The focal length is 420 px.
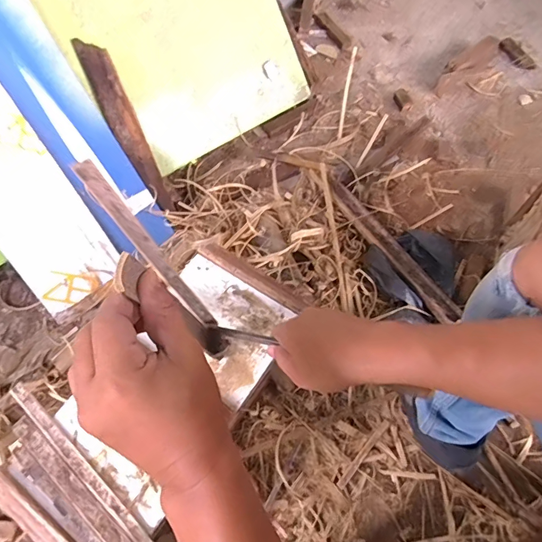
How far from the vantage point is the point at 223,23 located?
2.924 feet

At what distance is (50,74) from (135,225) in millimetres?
636

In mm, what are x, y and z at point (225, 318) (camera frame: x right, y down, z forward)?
(-59, 61, 547)

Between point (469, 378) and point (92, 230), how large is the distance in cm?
78.5

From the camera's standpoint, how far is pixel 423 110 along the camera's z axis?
1094 mm

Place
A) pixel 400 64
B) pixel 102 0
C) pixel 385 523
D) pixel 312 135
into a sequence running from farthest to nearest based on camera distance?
1. pixel 400 64
2. pixel 312 135
3. pixel 102 0
4. pixel 385 523

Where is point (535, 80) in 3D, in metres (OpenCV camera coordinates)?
(0.743, -0.537, 1.142)

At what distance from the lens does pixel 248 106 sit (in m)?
0.98

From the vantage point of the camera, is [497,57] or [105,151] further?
[497,57]

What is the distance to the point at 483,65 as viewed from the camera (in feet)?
3.62

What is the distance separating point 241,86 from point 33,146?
0.46 m

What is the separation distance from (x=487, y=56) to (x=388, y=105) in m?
0.32

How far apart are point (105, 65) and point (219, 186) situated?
1.058ft

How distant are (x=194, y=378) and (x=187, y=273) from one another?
0.34m

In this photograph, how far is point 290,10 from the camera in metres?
1.25

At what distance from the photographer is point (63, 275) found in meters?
0.87

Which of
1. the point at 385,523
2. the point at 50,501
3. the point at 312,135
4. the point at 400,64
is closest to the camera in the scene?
the point at 50,501

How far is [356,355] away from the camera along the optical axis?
0.35 meters

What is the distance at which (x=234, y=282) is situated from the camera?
0.57 meters

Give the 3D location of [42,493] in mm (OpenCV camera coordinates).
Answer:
(-246, 238, 464)

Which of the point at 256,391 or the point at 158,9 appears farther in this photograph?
the point at 158,9

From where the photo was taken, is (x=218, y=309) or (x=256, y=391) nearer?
(x=218, y=309)

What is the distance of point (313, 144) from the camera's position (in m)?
1.05
